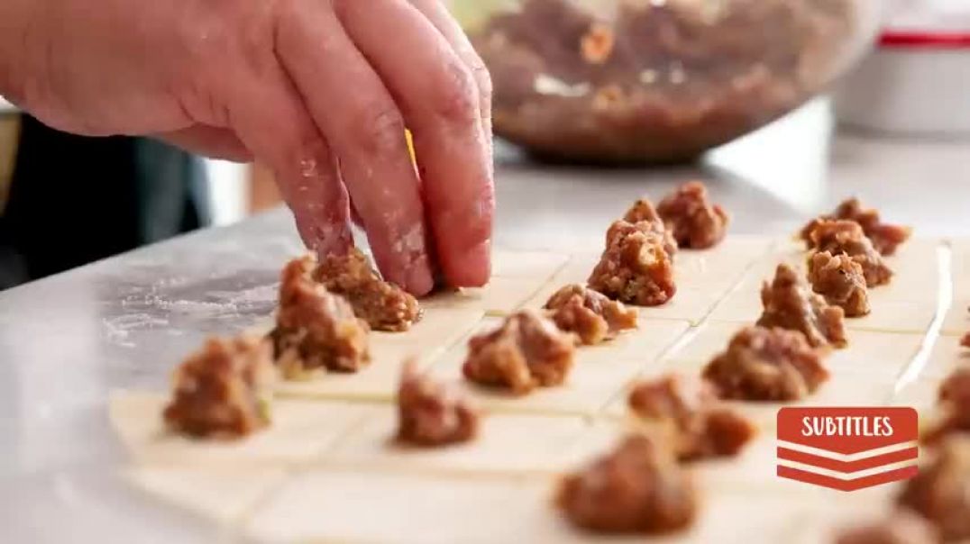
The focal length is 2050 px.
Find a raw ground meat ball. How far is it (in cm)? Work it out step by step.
Pixel: (630, 492)
Opposite edges: (557, 496), (694, 488)
Apparent size = sqrt((694 - 557)^2 + (496 - 488)^2) = 137 px
Actual size ≈ 3.0 cm
Depth = focal length * actual size / apparent size = 2050 * 3.0 / 137 = 44.9 cm
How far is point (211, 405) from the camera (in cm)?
49.6
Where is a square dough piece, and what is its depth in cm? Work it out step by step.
Pixel: (253, 450)
Opposite edges: (119, 434), (375, 409)
Apparent size = sqrt((375 - 119)^2 + (434 - 409)^2) = 257 px
Actual size ≈ 6.3 cm
Depth = focal length * actual size / apparent size = 2050 * 6.3 / 257 = 50.3 cm
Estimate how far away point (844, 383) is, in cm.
54.0
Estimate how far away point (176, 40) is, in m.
0.635
